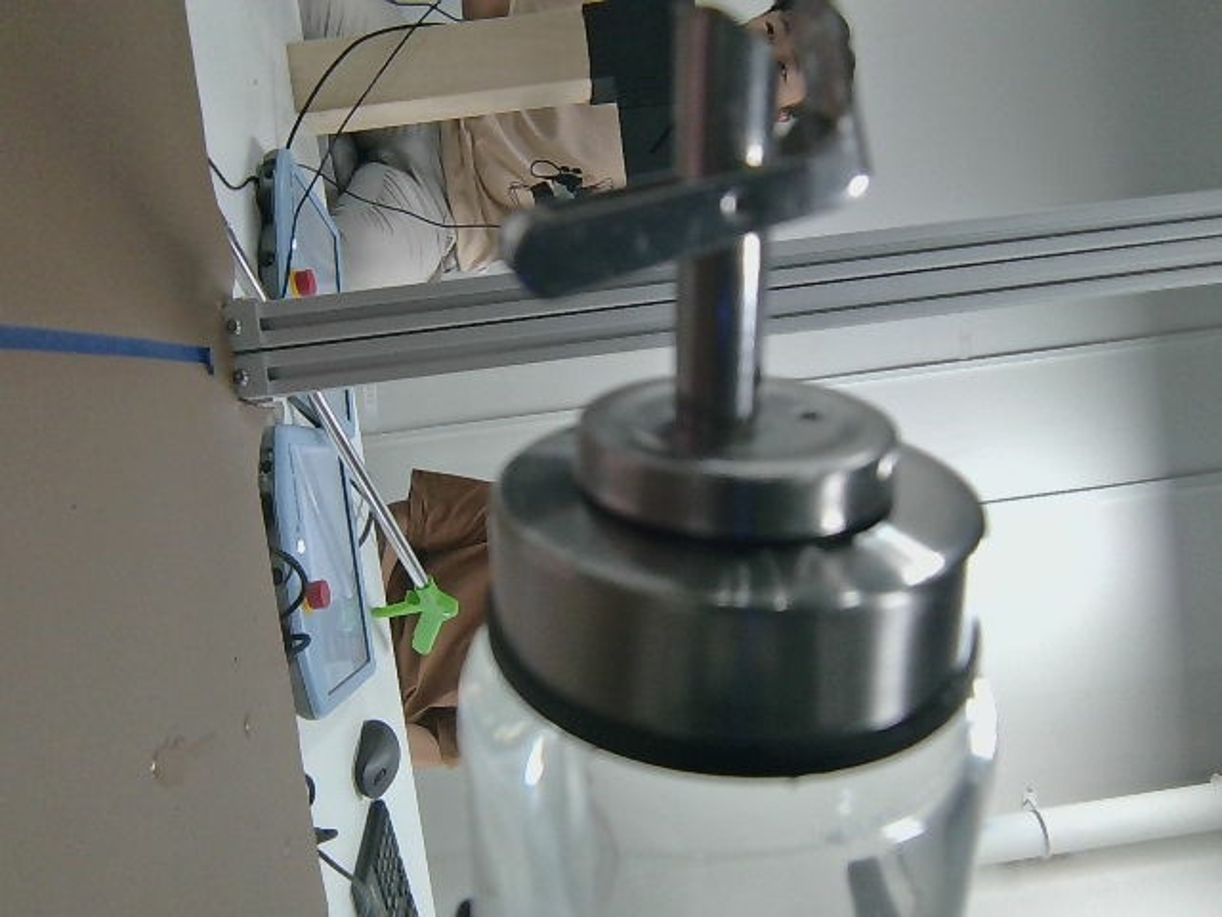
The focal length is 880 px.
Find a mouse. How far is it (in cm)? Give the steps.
Pixel: (375, 765)
Opposite edges: (370, 797), (384, 722)
Apparent span = sqrt((384 - 370)**2 + (797 - 722)**2) = 76 px
True span ~ 9.0 cm
Distance = focal length * true span / apparent span = 880 * 9.0 / 76 = 104.2 cm
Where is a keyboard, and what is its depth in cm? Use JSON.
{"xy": [379, 889], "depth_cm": 103.1}
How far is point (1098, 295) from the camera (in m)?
0.593
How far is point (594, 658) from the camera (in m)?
0.176
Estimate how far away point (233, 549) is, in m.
0.554
